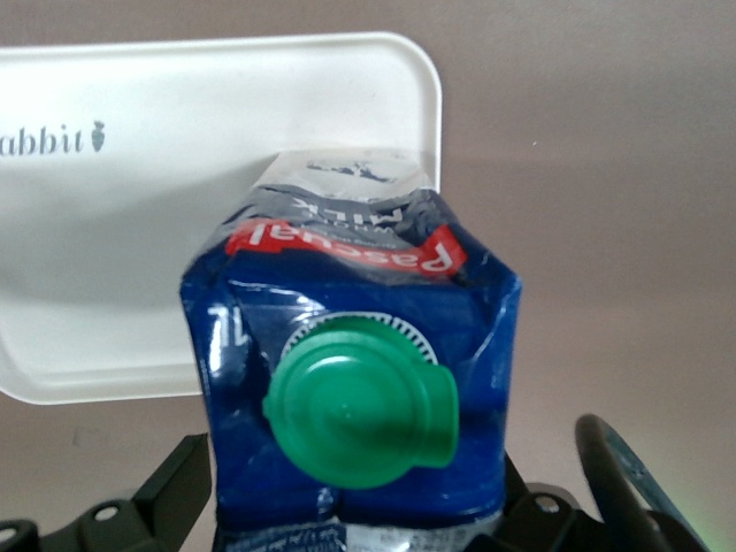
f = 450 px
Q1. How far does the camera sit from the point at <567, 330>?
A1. About 13.0 inches

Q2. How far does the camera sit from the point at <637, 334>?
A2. About 13.2 inches

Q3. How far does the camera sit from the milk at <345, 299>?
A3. About 3.2 inches

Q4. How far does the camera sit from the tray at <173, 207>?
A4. About 10.6 inches

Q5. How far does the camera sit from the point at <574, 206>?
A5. About 11.4 inches

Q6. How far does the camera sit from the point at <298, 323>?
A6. About 3.2 inches

